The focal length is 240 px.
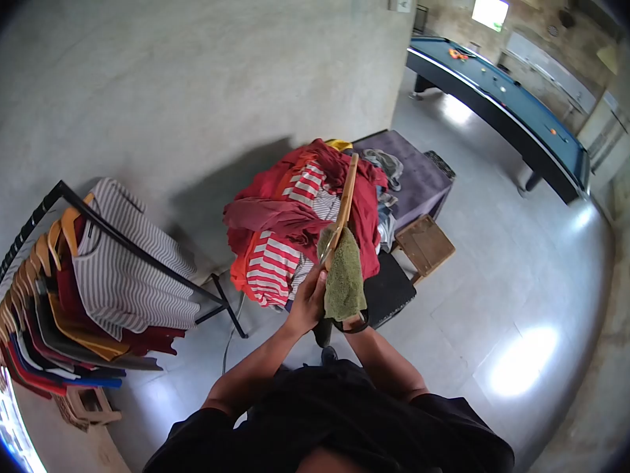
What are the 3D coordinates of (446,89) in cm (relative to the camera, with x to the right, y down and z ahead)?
(147.1, -163.4, 204.2)

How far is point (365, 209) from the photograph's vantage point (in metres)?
0.86

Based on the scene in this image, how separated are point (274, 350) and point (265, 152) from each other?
85.1 cm

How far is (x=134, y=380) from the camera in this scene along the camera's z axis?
1079mm

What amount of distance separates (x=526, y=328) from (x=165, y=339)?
237.3 centimetres

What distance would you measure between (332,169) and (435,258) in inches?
27.97

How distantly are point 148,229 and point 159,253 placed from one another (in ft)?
0.38

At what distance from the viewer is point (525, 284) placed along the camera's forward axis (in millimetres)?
1447

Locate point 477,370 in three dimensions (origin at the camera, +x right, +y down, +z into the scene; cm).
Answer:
(113.4, 93.5, 121.2)

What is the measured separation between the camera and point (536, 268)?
155.1 centimetres

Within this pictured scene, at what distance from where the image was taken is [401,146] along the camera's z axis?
124.8cm

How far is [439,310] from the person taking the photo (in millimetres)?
1454

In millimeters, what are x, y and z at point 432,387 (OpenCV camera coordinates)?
(809, 1032, 1279)

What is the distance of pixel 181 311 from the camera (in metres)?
0.87

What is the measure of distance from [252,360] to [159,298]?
0.57m

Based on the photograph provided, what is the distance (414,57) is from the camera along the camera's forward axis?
6.317 ft

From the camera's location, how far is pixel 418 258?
111.1 centimetres

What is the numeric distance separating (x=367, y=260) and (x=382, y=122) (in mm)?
860
